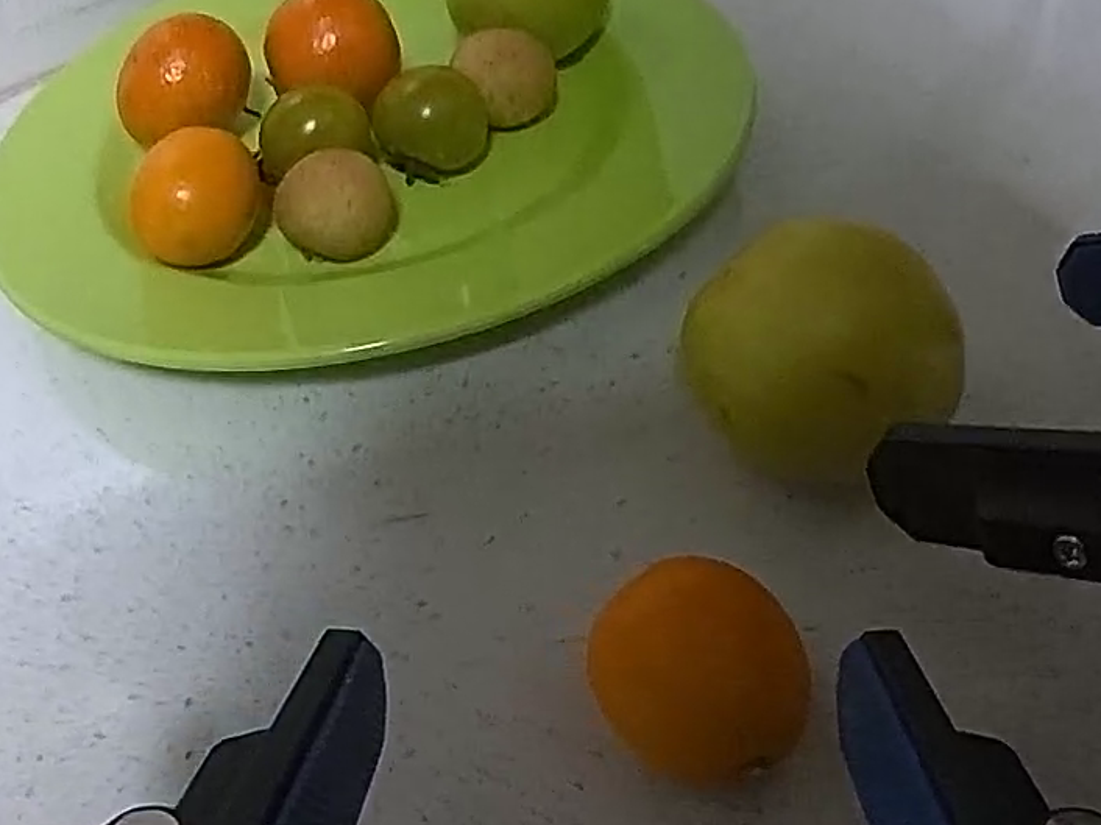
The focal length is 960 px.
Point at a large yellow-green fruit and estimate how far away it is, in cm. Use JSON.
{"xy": [824, 340], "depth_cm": 15.4}
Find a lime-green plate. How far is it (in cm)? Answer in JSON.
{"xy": [641, 136], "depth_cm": 24.1}
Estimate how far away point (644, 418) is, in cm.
19.5
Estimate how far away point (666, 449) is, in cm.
19.0
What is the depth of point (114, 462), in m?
0.187
